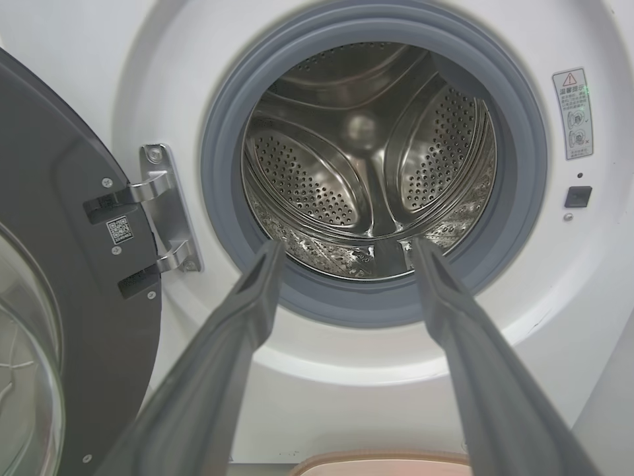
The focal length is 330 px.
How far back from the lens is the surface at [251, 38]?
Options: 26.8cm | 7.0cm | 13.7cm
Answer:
26.8cm
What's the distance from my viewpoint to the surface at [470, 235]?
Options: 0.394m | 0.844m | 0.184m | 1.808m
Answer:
0.394m
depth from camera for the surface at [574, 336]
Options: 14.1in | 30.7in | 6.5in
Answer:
14.1in
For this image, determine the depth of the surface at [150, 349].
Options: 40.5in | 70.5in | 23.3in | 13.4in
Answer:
13.4in
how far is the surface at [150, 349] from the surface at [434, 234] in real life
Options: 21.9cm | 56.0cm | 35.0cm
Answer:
56.0cm
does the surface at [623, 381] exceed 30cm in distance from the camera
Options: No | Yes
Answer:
Yes
